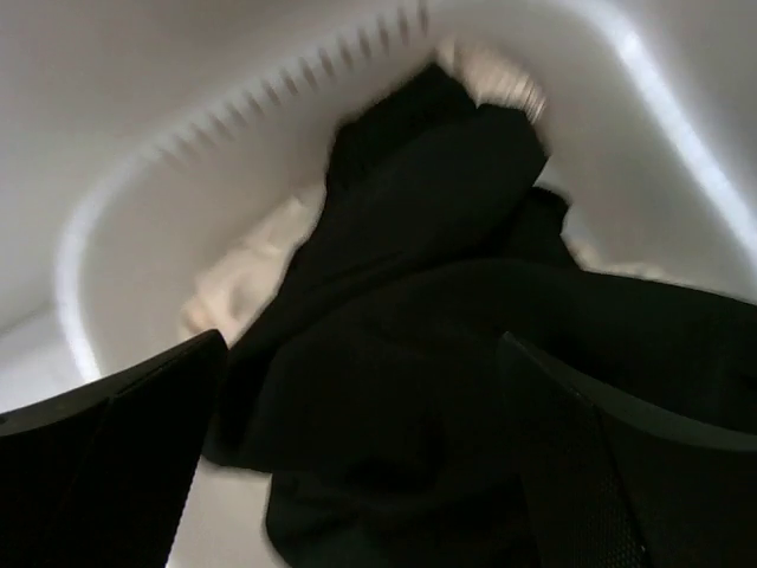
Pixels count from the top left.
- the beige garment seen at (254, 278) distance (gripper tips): 19.0 cm
